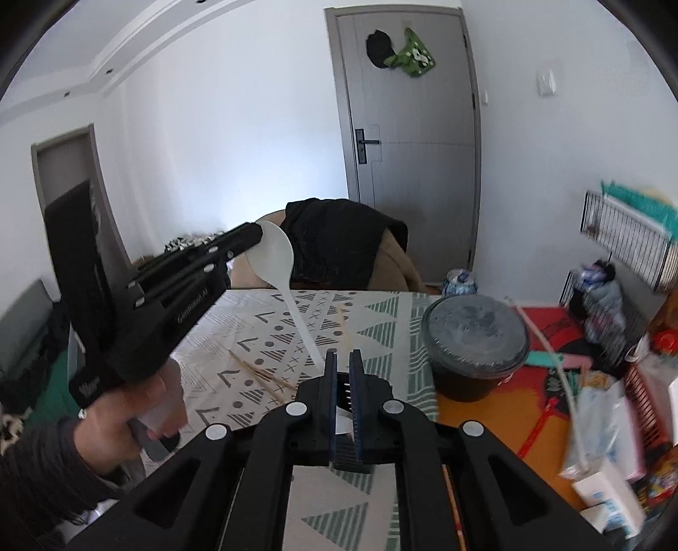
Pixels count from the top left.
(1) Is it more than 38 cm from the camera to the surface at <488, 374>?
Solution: No
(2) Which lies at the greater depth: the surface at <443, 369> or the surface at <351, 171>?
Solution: The surface at <351, 171>
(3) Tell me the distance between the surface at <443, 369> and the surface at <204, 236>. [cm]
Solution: 224.5 cm
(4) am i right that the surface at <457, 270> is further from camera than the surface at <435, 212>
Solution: No
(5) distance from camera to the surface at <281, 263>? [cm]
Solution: 20.4 cm
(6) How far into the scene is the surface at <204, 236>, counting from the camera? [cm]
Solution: 203.9 cm
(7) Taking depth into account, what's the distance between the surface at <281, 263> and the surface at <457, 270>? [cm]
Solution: 35.0 cm
